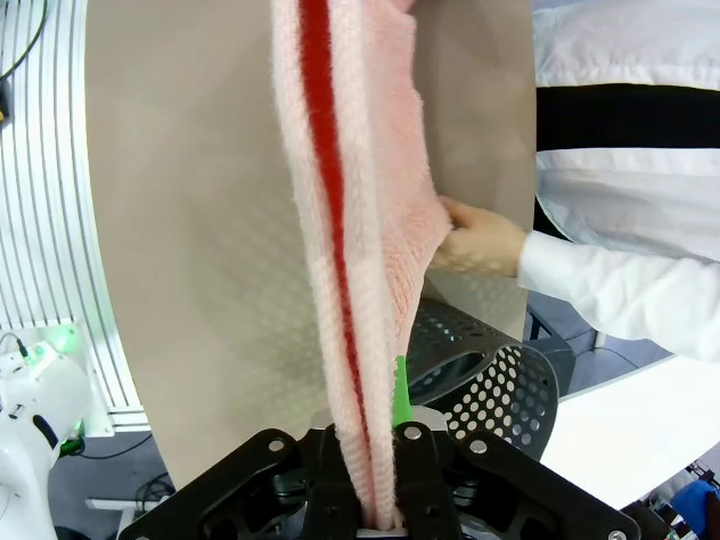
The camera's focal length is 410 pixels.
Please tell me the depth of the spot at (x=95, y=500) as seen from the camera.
That's 1490 mm.

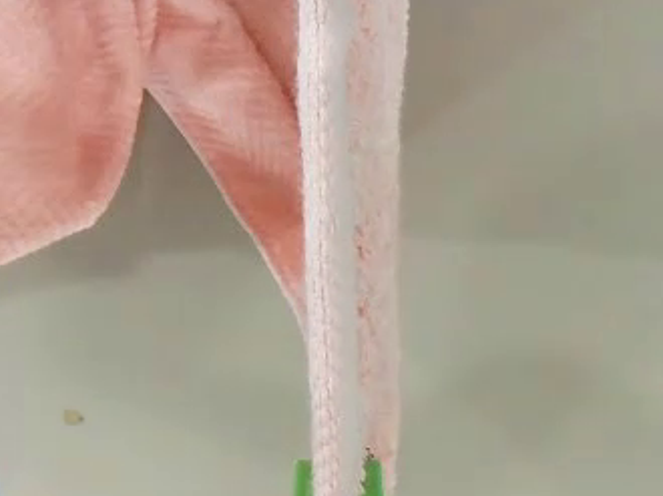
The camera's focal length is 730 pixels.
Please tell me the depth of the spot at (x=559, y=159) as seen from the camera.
That's 464 mm.

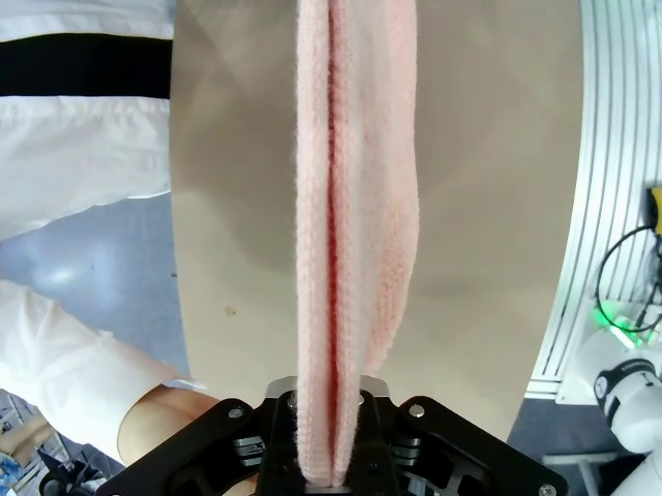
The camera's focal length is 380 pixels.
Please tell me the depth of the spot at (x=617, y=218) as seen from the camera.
That's 527 mm.

